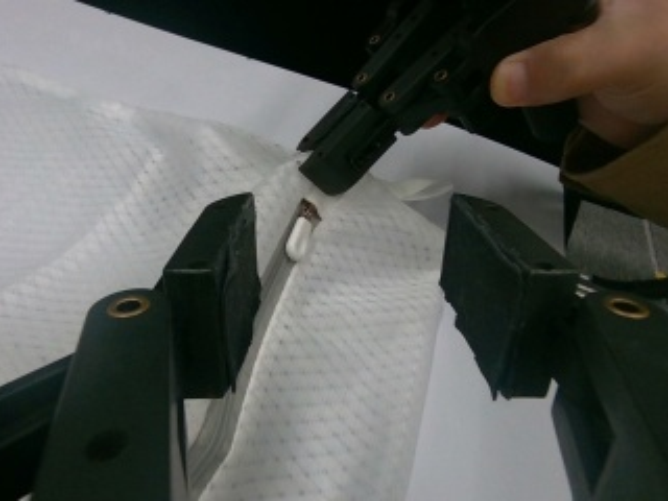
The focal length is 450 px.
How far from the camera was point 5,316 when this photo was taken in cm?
18.2

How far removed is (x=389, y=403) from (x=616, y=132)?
0.552 feet

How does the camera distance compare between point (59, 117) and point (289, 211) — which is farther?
point (59, 117)

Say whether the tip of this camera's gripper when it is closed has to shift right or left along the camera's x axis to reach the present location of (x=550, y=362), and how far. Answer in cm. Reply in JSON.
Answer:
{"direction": "right", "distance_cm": 3.6}

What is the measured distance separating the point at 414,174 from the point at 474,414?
0.521ft

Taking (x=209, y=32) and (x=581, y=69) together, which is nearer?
(x=581, y=69)

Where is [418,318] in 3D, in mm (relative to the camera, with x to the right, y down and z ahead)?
(41, 33, 222)

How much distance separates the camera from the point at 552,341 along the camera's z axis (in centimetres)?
8.0

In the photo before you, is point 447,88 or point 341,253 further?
point 341,253

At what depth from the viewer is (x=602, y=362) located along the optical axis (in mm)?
65

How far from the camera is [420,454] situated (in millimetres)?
179

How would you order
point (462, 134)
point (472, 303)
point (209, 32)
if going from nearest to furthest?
point (472, 303) < point (462, 134) < point (209, 32)

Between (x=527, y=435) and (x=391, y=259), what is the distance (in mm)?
99

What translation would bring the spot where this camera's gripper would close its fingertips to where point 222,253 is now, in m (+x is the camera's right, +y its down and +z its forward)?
(-0.023, 0.005, -0.024)

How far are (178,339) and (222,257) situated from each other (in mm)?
16

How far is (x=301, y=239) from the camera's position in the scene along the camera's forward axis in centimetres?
20.7

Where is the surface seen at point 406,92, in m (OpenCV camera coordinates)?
(0.029, -0.064, 0.185)

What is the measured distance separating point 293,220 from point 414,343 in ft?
0.263

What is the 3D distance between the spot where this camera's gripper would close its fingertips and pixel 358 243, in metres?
0.121

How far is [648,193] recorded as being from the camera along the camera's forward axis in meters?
0.226

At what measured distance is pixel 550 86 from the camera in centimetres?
17.2

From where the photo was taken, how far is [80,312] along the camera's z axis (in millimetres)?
190

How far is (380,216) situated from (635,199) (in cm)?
13.0

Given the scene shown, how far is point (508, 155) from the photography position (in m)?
0.329

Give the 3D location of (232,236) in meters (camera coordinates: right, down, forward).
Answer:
(-0.020, -0.003, 0.091)

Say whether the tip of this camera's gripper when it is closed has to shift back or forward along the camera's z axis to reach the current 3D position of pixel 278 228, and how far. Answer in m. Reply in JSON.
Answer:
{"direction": "forward", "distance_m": 0.091}

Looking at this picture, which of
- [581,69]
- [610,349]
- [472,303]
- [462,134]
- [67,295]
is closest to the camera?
[610,349]
